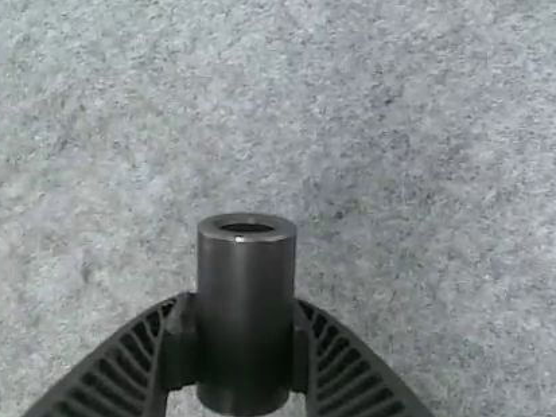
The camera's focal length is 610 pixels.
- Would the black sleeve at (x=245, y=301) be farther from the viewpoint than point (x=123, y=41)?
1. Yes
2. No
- 2
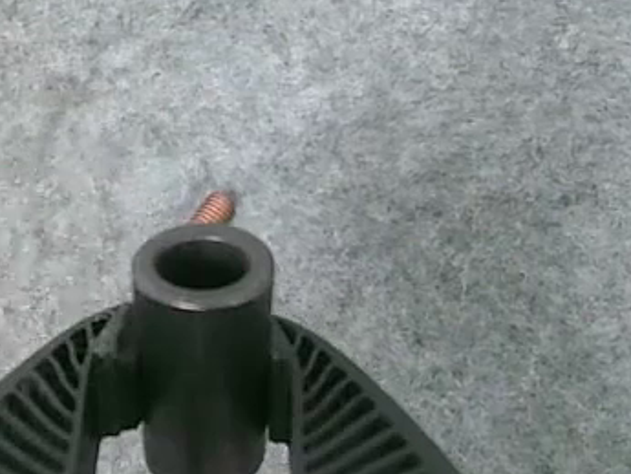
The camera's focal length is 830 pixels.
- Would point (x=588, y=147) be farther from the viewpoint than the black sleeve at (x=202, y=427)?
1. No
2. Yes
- 2
